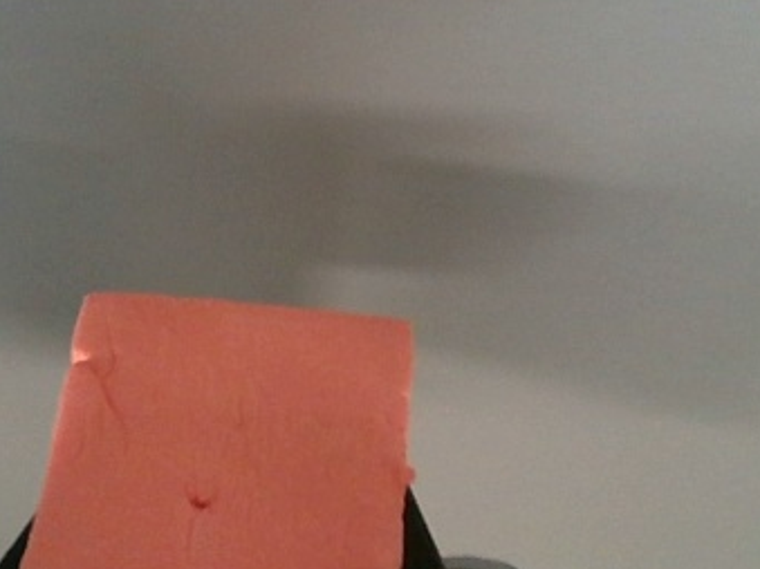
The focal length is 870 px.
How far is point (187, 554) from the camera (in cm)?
11.8
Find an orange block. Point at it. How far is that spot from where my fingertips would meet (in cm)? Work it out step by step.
Where the fingertips would meet: at (233, 509), depth ≈ 16.4 cm
Orange block: at (223, 498), depth ≈ 12.4 cm
Ahead = object depth − fingertip depth = 12.4 − 16.4 = -4.0 cm
Right of the fingertips ≈ 0.1 cm
Down from the fingertips ≈ -1.6 cm
Total distance = √(ahead² + right² + down²) = √((-4.0)² + 0.1² + (-1.6)²) = 4.3 cm
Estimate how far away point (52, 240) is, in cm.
26.4
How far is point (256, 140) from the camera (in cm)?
22.5
